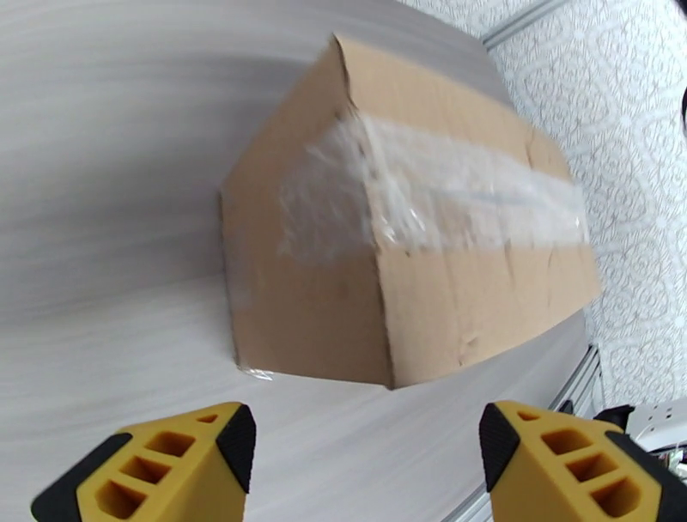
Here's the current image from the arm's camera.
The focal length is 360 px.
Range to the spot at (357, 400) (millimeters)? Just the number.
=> 275
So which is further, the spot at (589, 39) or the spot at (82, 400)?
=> spot at (589, 39)
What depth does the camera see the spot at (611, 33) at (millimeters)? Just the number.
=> 490
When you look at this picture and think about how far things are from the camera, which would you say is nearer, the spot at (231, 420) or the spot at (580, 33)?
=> spot at (231, 420)
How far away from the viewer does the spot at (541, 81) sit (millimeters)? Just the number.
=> 650
